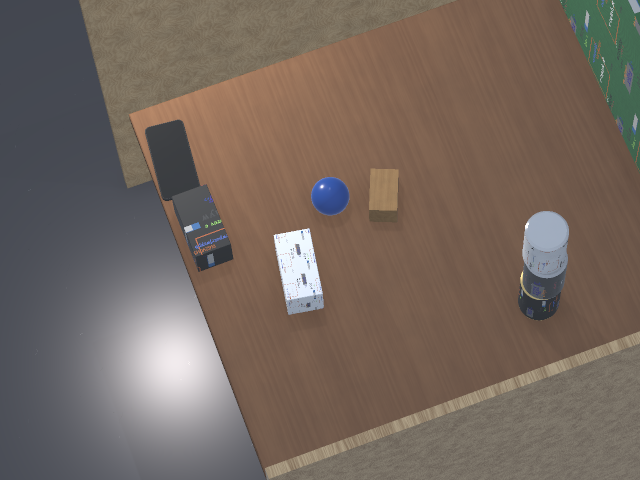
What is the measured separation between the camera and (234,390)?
14.792ft

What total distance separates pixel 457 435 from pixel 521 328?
27.4 centimetres

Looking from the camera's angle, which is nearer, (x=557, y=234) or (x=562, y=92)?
(x=557, y=234)

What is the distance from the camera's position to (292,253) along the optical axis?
14.851 feet

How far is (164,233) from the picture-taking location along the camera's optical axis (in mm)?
5596

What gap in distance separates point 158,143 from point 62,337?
3.104ft

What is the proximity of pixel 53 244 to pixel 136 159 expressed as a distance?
27.4cm

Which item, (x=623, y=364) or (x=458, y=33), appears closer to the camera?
(x=623, y=364)

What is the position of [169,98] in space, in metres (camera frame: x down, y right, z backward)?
(-0.298, -0.317, -5.318)

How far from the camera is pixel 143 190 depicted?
5.637 m

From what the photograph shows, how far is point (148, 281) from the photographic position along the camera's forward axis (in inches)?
218.64

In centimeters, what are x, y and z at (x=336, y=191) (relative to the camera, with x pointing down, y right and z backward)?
(-8.8, 3.0, -457.6)

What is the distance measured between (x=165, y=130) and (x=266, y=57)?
2.168ft

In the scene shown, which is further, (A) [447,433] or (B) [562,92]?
(B) [562,92]

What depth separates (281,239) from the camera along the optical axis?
14.887 feet

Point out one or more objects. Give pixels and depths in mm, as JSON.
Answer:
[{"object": "phone", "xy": [172, 158], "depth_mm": 4677}]

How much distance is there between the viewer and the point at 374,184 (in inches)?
180.84

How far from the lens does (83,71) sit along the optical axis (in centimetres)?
575.5
